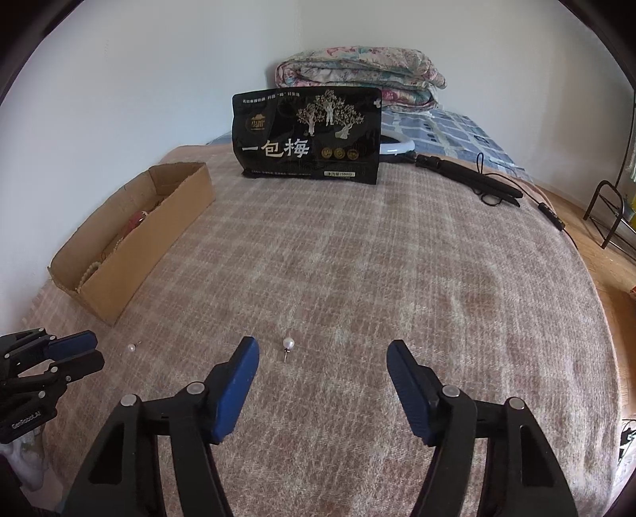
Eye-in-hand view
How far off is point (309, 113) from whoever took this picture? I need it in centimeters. about 30.1 cm
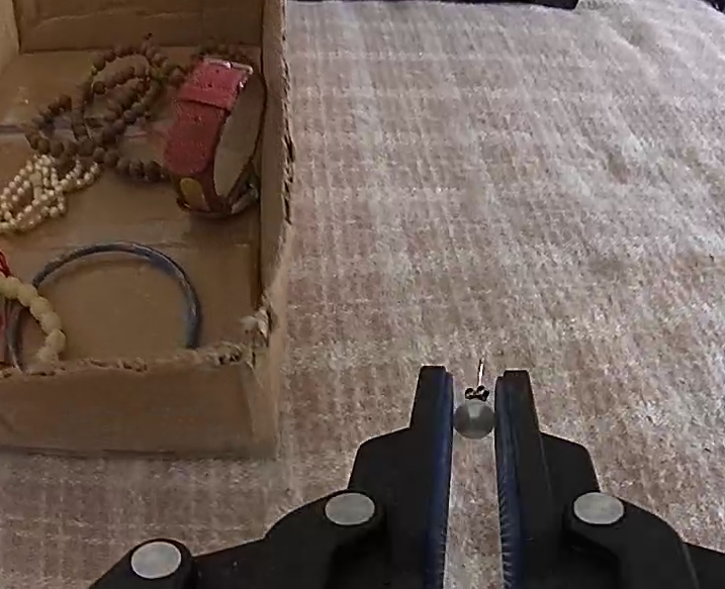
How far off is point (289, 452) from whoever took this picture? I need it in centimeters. about 18.9 cm
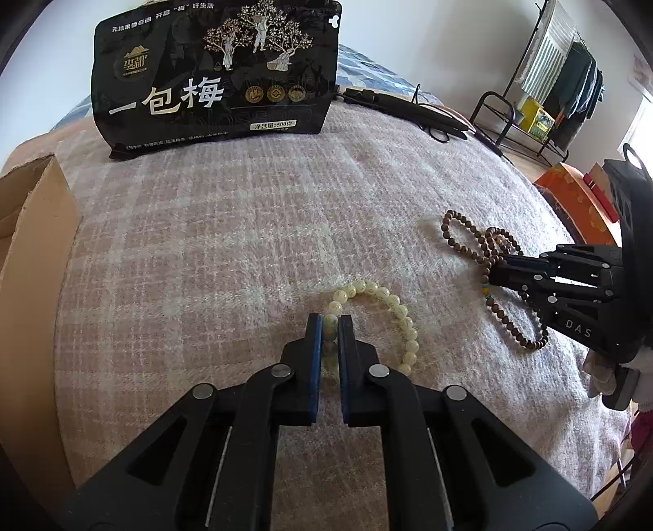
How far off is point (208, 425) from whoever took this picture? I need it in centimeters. about 5.4 cm
